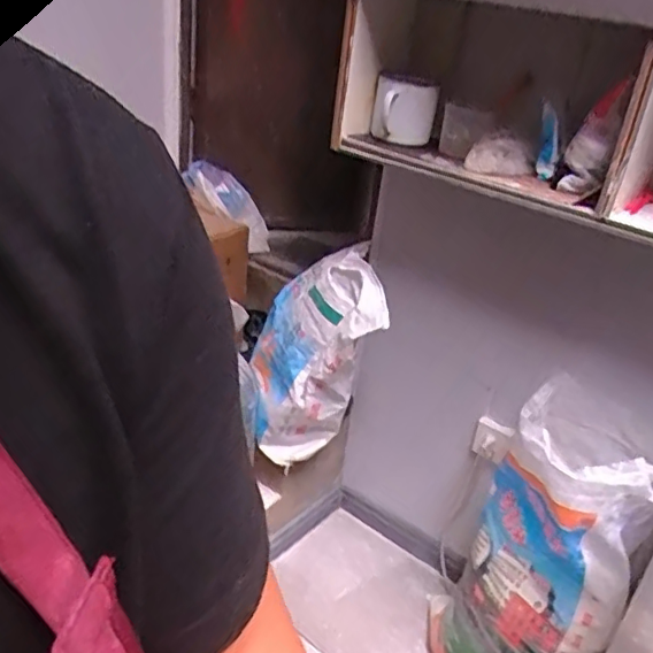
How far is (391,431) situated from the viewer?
1837 mm

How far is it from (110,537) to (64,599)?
0.022m

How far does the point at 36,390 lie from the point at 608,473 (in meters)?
1.096

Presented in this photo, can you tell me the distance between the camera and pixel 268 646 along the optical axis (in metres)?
0.301

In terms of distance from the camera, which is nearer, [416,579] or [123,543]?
[123,543]

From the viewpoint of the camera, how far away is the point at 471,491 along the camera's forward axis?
5.452ft

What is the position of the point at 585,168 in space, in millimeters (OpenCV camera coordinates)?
(425, -259, 1063)

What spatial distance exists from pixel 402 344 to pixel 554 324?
1.703 feet

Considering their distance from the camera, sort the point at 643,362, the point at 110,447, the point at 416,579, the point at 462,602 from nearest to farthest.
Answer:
the point at 110,447, the point at 643,362, the point at 462,602, the point at 416,579

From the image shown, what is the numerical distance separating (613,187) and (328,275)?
2.041ft

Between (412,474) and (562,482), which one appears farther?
(412,474)

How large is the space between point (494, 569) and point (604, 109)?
90.5 cm

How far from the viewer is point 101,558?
0.193m

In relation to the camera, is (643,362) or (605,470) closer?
(605,470)

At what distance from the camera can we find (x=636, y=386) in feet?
4.134

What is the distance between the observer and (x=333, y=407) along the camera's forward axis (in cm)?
149.5

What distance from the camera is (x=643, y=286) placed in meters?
1.063

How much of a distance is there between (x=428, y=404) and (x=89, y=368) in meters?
1.601

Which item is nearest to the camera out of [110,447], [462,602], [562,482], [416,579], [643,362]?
[110,447]

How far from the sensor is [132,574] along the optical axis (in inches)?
7.99

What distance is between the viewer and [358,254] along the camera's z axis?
4.654ft

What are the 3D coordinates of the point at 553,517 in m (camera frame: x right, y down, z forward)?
(0.400, 0.337, 1.141)

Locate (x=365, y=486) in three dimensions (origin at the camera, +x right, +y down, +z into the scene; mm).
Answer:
(112, 467, 1890)
